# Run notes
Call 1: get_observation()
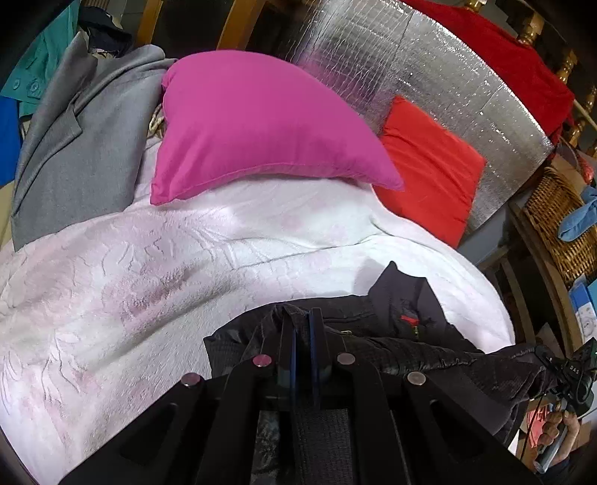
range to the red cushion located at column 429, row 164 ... 55.1 centimetres.
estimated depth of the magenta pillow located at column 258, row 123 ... 20.5 centimetres.
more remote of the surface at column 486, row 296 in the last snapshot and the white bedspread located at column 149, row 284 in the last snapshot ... The surface at column 486, row 296 in the last snapshot.
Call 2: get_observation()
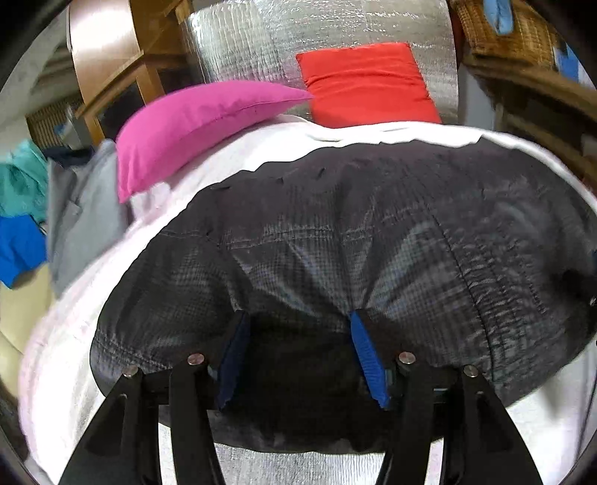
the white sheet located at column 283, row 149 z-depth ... 38.9 centimetres.
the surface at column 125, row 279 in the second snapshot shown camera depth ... 13.9 centimetres.
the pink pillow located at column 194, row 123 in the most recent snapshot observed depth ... 29.4 centimetres.
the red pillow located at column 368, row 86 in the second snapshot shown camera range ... 50.3 centimetres.
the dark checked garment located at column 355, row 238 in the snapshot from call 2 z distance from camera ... 14.5 centimetres.
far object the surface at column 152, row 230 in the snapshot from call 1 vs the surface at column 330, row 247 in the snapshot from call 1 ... The surface at column 330, row 247 in the snapshot from call 1.
